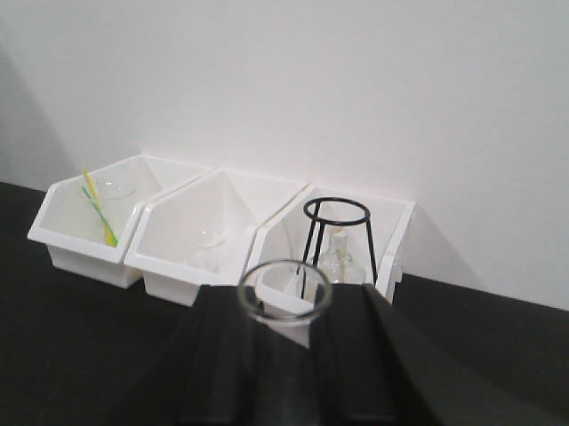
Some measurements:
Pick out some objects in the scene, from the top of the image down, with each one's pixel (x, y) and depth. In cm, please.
- white plastic bin: [66, 221]; 62.3 cm
- white plastic bin: [204, 232]; 67.6 cm
- white plastic bin: [285, 235]; 56.8 cm
- clear glass flask: [337, 263]; 54.4 cm

